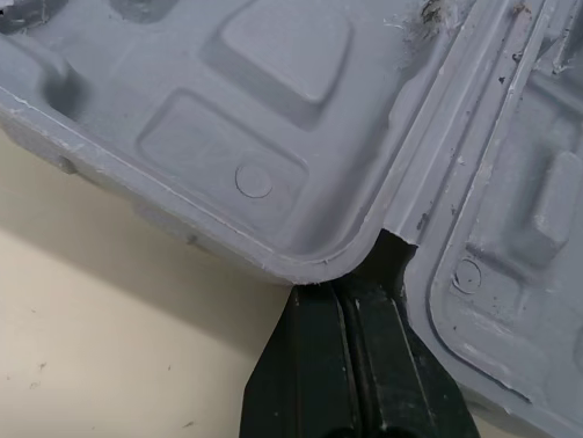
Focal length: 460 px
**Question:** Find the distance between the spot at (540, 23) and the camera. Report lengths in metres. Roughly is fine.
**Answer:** 0.11m

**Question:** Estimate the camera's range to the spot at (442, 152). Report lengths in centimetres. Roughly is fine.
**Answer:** 9cm

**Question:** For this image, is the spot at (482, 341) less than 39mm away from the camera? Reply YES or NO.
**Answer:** NO

